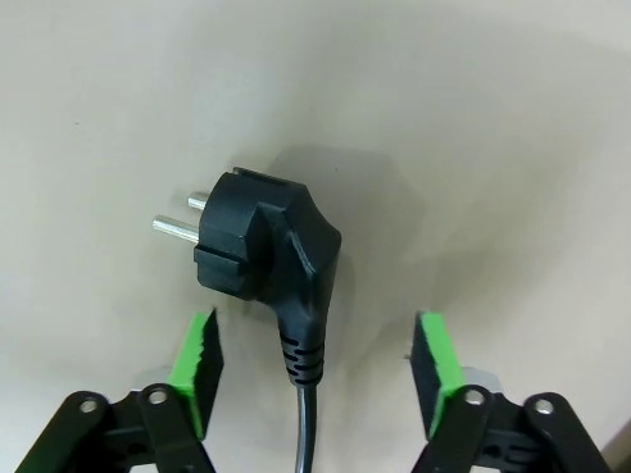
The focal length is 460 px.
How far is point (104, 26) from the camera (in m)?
0.132
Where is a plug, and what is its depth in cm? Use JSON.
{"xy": [266, 248], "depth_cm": 12.1}
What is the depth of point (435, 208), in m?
0.149
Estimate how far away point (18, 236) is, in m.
0.154
